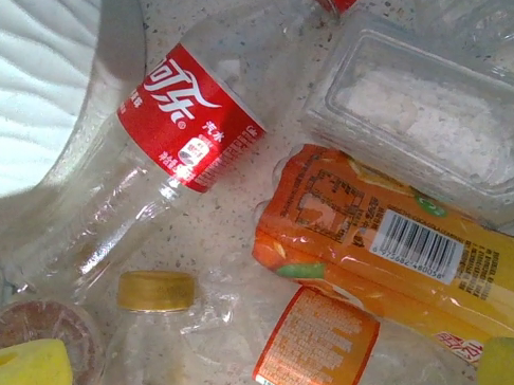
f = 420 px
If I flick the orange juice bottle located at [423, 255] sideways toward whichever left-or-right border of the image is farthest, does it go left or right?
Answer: Left
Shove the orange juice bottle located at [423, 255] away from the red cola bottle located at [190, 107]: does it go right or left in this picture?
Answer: Right
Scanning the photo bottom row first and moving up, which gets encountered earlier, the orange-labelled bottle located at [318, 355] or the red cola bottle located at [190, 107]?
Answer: The orange-labelled bottle
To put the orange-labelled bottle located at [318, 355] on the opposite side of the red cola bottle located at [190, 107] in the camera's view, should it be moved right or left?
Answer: Left
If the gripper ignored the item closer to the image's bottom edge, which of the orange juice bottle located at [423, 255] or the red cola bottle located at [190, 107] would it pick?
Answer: The red cola bottle
